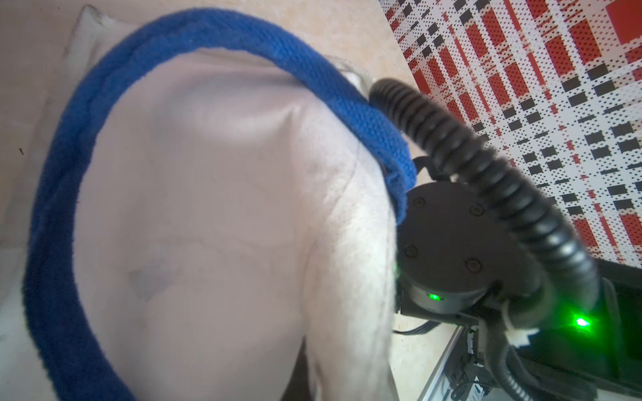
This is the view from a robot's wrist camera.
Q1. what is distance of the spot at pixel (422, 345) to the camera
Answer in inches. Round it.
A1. 16 in

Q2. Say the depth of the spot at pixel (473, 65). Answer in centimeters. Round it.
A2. 53 cm

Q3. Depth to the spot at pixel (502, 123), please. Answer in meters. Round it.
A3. 0.54 m

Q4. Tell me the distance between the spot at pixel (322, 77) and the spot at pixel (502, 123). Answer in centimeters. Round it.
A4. 65 cm

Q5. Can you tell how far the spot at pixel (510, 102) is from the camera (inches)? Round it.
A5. 20 in

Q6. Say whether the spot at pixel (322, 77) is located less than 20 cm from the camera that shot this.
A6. yes

